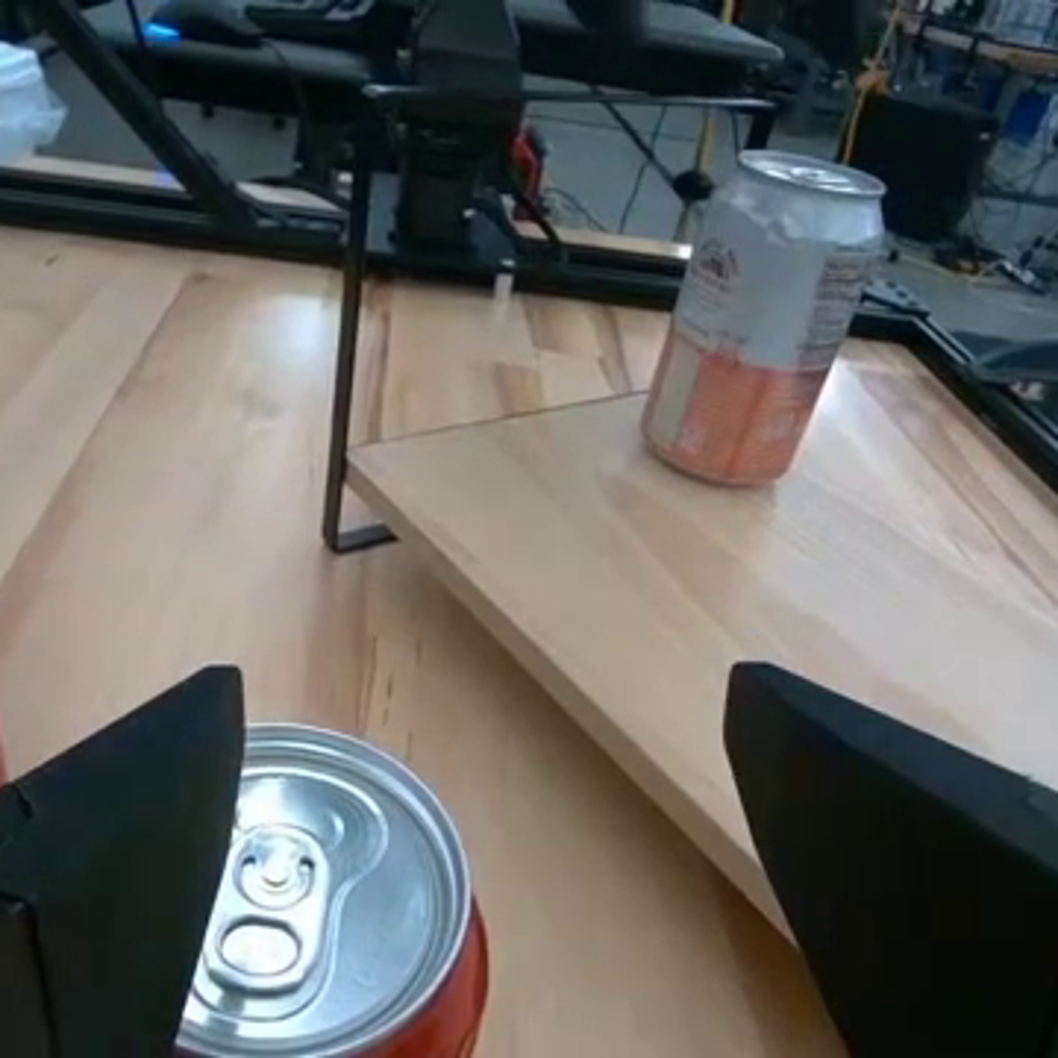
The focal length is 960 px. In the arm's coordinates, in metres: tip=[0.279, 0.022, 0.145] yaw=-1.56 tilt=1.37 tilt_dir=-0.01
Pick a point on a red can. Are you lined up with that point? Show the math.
Red can: pixel (312, 900)
Where the gripper would land if it went straight down: (452, 908)
Gap right in the picture ≈ -0.019 m
Gap up in the picture ≈ -0.001 m
Picture right, in the arm's axes = (cos(yaw), sin(yaw)) = (cos(-1.56), sin(-1.56)) = (0.011, -1.000)
Picture up, in the arm's axes = (-sin(yaw), cos(yaw)) = (1.000, 0.011)
Move = gap right × picture right + gap up × picture up = -0.019 × (0.011, -1.000) + (-0.001) × (1.000, 0.011) = (-0.001, 0.019) m
Goal = tip + move = (0.279, 0.022) + (-0.001, 0.019) = (0.278, 0.041) m
Length of the move = √((-0.001)² + 0.019²) = 0.019 m
Lined up (within 0.02 m)? 0.019 < 0.02, so yes
